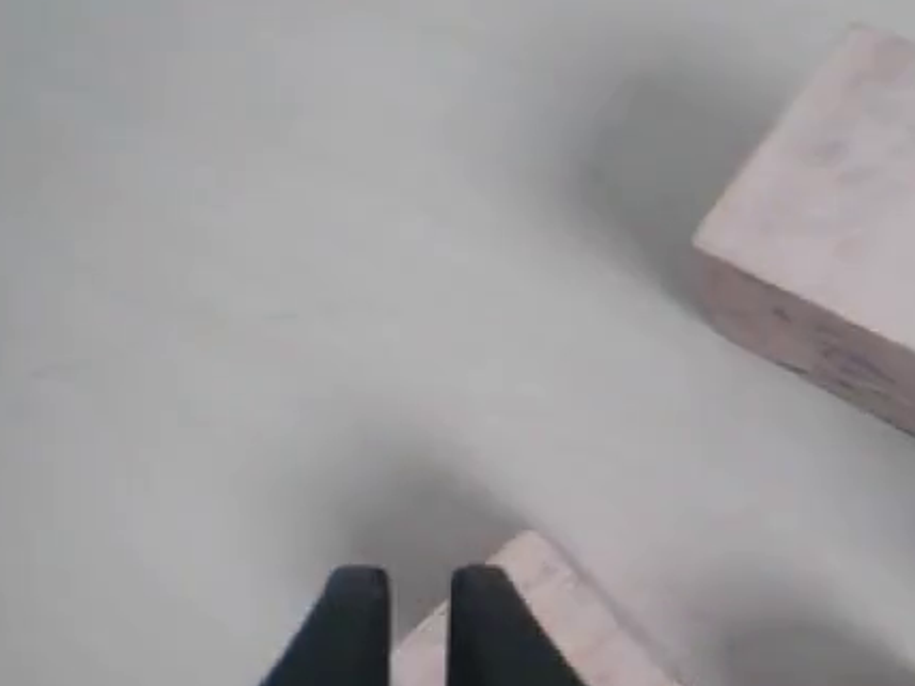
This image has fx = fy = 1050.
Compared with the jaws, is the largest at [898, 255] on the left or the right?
right
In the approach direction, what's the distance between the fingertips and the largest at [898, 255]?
171 millimeters
